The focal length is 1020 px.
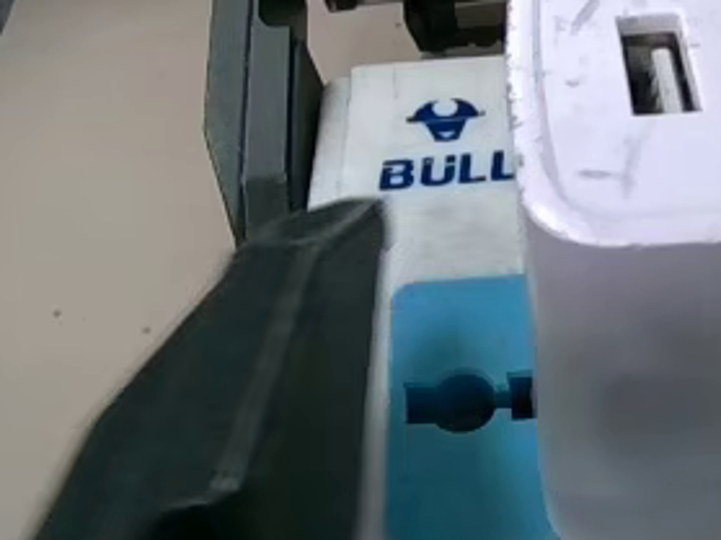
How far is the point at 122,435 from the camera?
0.071 m

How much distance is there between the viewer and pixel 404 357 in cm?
11.7

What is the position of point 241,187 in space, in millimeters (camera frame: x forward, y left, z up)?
(137, 15, 11)

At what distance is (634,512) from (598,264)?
3.0cm

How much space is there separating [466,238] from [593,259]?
0.052 metres

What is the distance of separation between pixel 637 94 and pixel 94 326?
11.7 centimetres

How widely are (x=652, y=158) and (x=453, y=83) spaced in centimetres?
6.8

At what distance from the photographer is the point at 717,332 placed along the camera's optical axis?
0.079 m

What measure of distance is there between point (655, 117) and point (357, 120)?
6.8 cm

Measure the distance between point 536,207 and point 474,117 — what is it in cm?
6.6

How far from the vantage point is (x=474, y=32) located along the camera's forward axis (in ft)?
0.596

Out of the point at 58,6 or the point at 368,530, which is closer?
the point at 368,530

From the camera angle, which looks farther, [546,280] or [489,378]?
[489,378]

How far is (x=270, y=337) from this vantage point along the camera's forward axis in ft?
0.259

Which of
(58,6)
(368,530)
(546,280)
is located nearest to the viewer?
(546,280)

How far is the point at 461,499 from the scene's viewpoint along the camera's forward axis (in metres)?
0.105

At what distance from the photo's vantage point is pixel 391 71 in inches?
5.79

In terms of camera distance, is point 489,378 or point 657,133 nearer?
point 657,133

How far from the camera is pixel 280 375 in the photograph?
7.4 cm

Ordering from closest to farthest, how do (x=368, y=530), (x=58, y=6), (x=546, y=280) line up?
1. (x=546, y=280)
2. (x=368, y=530)
3. (x=58, y=6)

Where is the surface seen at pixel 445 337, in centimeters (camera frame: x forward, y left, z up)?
(11.8, -1.0, -0.7)

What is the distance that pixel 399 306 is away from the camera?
12.2 centimetres

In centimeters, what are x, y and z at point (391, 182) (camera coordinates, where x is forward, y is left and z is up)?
(13.6, -0.4, 1.2)
